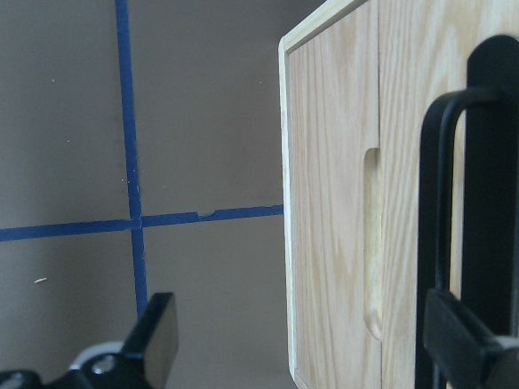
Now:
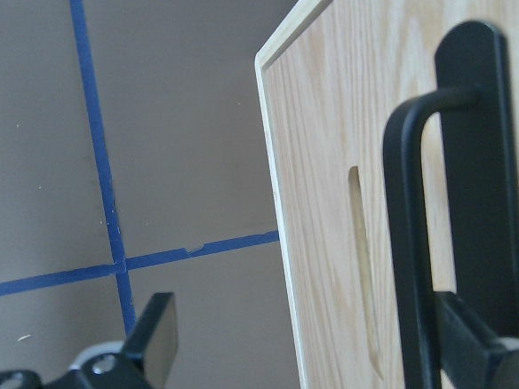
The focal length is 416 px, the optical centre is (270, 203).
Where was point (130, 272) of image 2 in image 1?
[144, 229]
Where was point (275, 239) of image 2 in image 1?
[280, 212]
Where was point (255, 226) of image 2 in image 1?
[263, 198]
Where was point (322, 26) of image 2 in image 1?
[355, 20]
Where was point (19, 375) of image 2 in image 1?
on the gripper
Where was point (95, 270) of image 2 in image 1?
[113, 224]
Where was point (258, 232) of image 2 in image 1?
[265, 204]
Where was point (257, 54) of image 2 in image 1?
[282, 38]
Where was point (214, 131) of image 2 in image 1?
[235, 106]
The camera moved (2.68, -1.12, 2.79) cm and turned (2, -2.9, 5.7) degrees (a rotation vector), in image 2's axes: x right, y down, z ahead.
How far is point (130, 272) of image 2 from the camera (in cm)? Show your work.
Same point in image 1: (144, 229)
Lens distortion: small
Corrected for the turn = (144, 229) rotated by (-2, 2.9, -5.7) degrees = (170, 254)
Disparity in x = 170 − 130 = 40 px
Pixels from centre = 170 − 270 = -100 px
Depth = (focal length × move right − pixels from centre × move ahead) / disparity = (416 × 2.68 − (-100) × 2.79) / 40 = (1114.88 − (-279)) / 40 = 1393.88 / 40 = 34.8 cm
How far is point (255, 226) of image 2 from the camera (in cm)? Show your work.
Same point in image 1: (263, 198)
Lens distortion: small
Corrected for the turn = (263, 198) rotated by (-2, 2.9, -5.7) degrees = (284, 212)
Disparity in x = 284 − 255 = 29 px
Pixels from centre = 284 − 270 = 14 px
Depth = (focal length × move right − pixels from centre × move ahead) / disparity = (416 × 2.68 − 14 × 2.79) / 29 = (1114.88 − 39.06) / 29 = 1075.82 / 29 = 37.1 cm
